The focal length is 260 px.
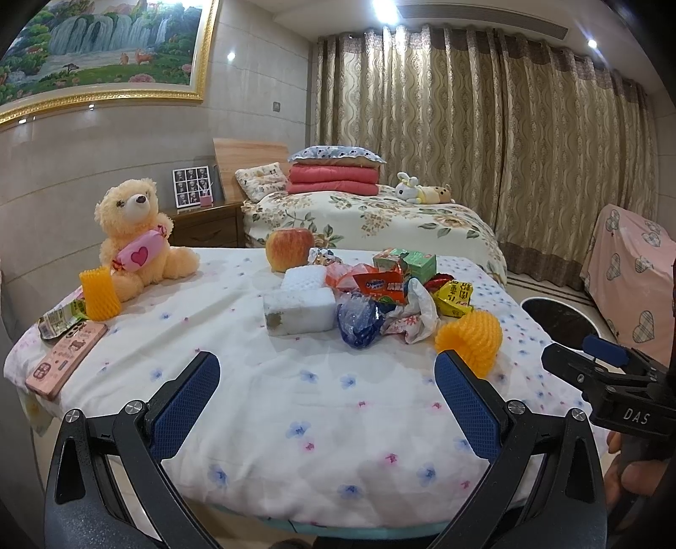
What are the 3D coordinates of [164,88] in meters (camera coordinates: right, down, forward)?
(-0.990, -1.168, 1.051)

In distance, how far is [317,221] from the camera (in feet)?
4.276

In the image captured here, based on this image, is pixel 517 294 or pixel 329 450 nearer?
pixel 329 450

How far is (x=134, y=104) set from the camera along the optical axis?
3.105ft

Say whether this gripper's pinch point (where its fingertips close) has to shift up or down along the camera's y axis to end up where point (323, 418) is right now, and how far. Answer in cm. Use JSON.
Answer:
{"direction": "down", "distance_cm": 8.0}

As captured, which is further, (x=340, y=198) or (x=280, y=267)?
(x=340, y=198)

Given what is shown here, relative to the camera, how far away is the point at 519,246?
5.686 ft

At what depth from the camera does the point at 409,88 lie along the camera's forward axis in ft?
5.747

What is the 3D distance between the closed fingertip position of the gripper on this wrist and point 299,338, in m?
0.165

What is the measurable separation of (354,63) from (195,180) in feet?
6.231

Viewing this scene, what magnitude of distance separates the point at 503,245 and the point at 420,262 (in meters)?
1.996

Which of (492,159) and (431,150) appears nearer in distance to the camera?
(492,159)

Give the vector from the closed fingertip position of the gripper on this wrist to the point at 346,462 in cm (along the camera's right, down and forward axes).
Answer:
(1.5, 9.6, 2.0)

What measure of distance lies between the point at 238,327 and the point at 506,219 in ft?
7.136

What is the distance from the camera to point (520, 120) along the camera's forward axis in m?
1.361

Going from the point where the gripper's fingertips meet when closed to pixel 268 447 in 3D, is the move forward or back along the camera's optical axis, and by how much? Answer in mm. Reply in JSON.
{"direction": "forward", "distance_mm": 31}

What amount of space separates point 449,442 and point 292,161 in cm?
162.1

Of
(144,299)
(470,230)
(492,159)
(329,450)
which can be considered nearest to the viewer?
(329,450)

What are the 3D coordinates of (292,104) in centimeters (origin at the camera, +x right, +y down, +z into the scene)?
(-32.1, -165.9, 208.3)

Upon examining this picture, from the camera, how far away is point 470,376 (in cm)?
8.2

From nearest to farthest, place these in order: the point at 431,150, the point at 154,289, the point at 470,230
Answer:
1. the point at 154,289
2. the point at 470,230
3. the point at 431,150

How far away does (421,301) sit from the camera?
275 millimetres

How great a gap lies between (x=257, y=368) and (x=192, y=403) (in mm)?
167

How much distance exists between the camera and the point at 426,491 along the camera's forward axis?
0.122 m

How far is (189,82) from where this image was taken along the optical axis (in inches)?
46.06

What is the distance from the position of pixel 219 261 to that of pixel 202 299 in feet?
0.573

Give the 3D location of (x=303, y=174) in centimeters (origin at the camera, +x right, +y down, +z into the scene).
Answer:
(-13.2, -62.5, 149.5)
